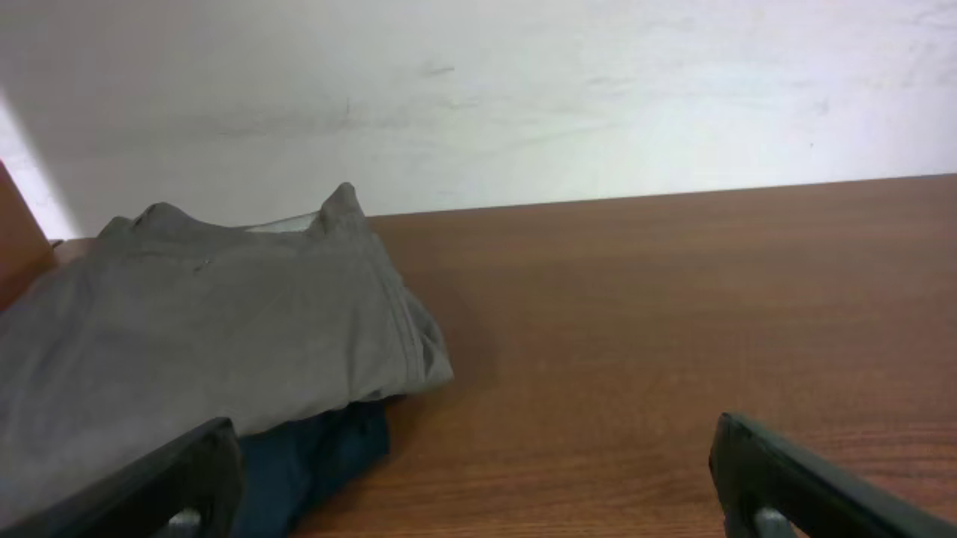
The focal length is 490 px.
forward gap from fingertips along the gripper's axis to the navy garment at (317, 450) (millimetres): 127
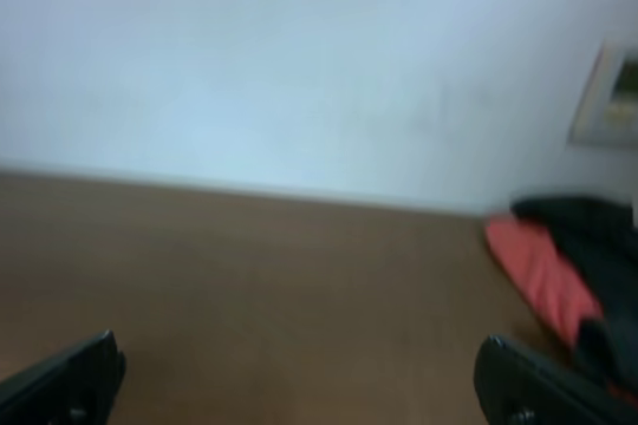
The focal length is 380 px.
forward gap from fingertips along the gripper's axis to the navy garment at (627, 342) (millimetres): 147
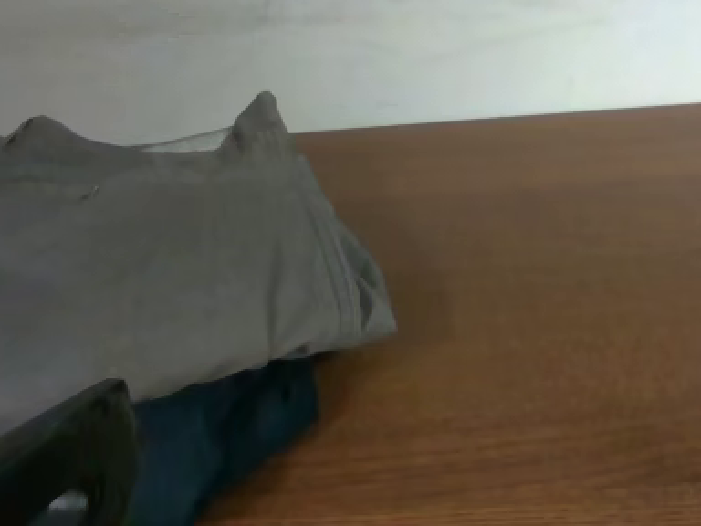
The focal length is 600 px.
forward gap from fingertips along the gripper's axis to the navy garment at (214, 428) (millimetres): 116
